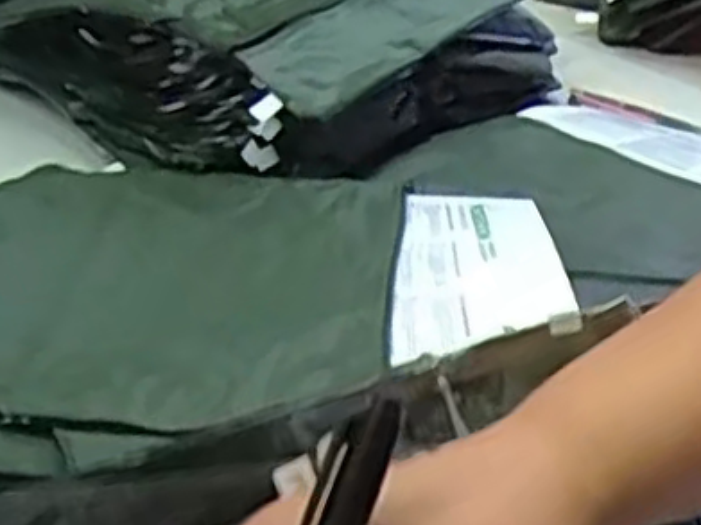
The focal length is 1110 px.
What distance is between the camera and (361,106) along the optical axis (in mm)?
656

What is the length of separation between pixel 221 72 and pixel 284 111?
2.26 inches

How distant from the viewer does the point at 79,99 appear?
2.243ft

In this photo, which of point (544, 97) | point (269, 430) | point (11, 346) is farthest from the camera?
point (544, 97)

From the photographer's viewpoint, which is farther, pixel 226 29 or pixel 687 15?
pixel 687 15

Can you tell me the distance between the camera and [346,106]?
2.086 feet

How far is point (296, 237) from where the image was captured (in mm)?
530

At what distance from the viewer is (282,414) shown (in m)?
0.315

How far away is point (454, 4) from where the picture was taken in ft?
2.413

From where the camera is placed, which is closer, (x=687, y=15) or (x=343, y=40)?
(x=343, y=40)

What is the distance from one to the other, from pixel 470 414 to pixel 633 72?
2.029 feet

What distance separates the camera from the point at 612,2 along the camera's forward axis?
38.01 inches

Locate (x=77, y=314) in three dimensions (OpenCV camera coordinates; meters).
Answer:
(-0.111, 0.021, 0.458)

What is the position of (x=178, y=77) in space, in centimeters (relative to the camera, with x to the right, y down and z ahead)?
(-10.1, -10.9, 65.9)

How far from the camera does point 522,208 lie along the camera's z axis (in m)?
0.588

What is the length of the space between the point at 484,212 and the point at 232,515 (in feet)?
0.979

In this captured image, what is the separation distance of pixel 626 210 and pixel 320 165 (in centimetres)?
17.7

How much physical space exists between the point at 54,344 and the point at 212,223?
0.137 meters

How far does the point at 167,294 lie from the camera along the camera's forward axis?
0.483 m

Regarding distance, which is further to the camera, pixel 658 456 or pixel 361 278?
pixel 361 278

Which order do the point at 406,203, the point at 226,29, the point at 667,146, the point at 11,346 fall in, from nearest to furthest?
1. the point at 11,346
2. the point at 406,203
3. the point at 226,29
4. the point at 667,146

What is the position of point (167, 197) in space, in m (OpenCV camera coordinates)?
(-0.095, -0.034, 0.584)

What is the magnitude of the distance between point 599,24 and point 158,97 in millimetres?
477
